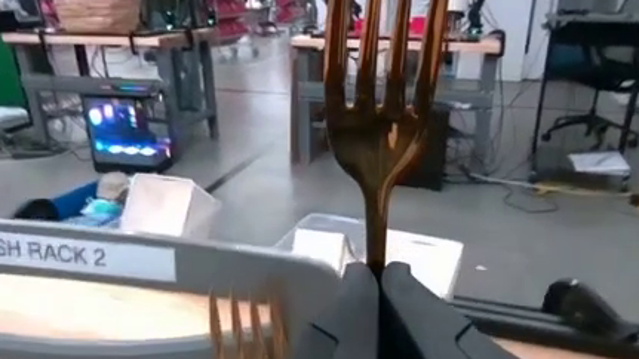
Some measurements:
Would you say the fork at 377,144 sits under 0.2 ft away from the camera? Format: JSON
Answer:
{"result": false}
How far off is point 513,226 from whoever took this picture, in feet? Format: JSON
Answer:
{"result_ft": 8.4}
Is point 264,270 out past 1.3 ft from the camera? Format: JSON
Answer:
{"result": false}
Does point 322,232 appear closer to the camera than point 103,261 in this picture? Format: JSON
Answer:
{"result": false}
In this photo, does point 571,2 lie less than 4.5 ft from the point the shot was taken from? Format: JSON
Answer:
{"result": false}
